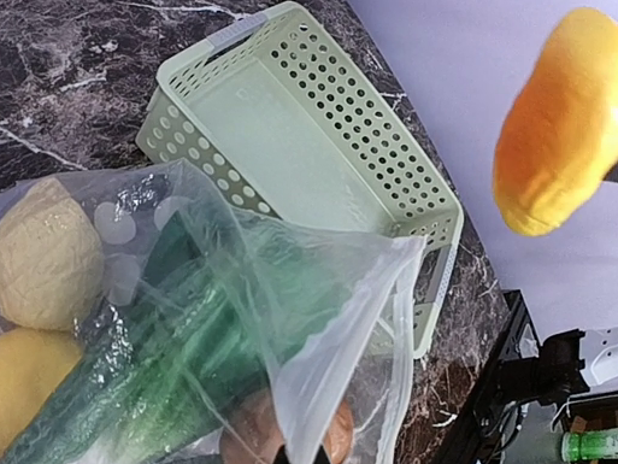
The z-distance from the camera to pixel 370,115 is 41.6 centimetres.
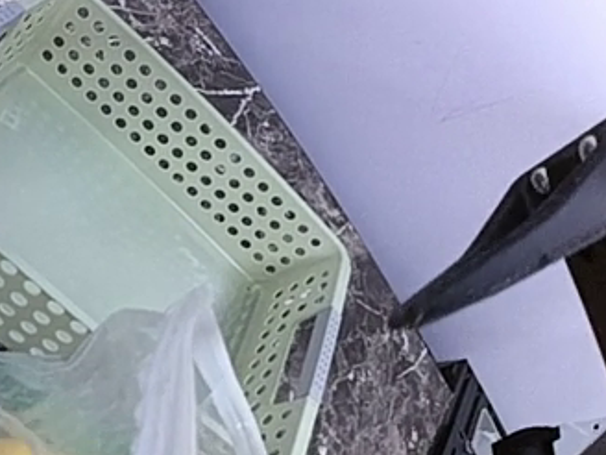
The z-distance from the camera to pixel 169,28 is 60.5 centimetres.
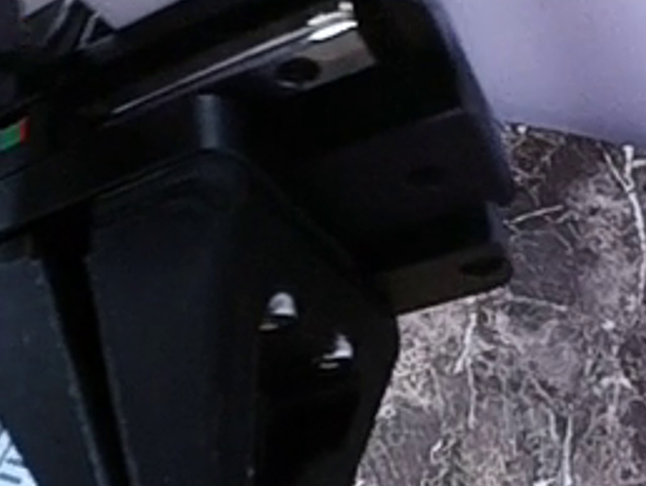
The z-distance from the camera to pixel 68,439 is 10.4 centimetres.
